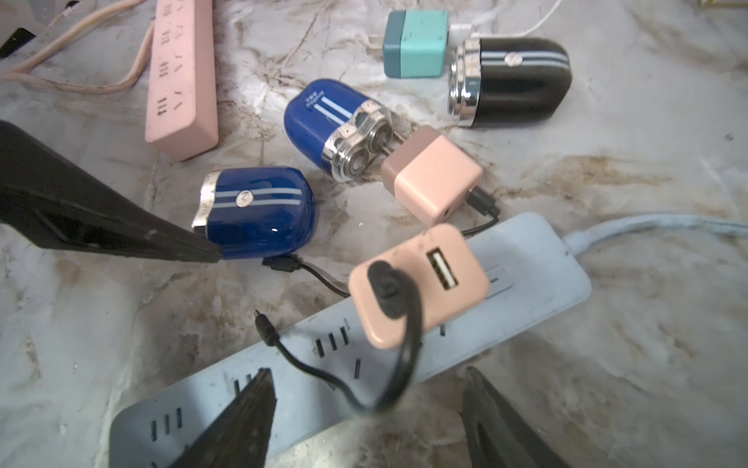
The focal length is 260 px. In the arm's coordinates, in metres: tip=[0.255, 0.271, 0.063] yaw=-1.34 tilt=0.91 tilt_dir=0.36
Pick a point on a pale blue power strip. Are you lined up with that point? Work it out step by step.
Pale blue power strip: at (535, 276)
Spot straight below the gripper: (376, 379)
Gap right in the picture: about 0.071 m
Gap up in the picture: about 0.039 m
Picture right, in the arm's axes = (cos(yaw), sin(yaw)) = (cos(-1.34), sin(-1.34)) = (0.229, -0.973)
Picture up, in the arm's axes = (-sin(yaw), cos(yaw)) = (0.973, 0.229)
Move = gap right * picture right + gap up * picture up = 0.071 * (0.229, -0.973) + 0.039 * (0.973, 0.229) = (0.054, -0.060) m
Goal = tip + move = (0.255, 0.271) + (0.054, -0.060) = (0.309, 0.211) m
Length of the move = sqrt(0.054^2 + (-0.060)^2) = 0.081 m
Lined up (within 0.02 m)? 0.081 >= 0.02, so no
